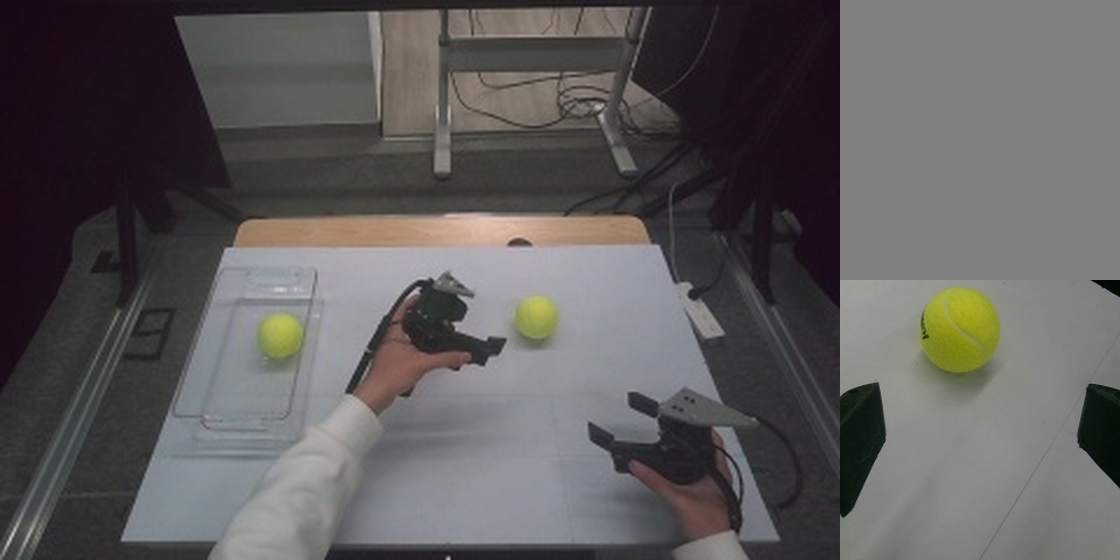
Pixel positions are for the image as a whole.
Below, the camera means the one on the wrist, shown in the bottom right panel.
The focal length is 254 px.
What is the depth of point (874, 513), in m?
0.163
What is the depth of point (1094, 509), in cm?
19.5
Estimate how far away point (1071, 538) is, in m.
0.181
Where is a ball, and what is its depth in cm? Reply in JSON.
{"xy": [960, 329], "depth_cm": 18.1}
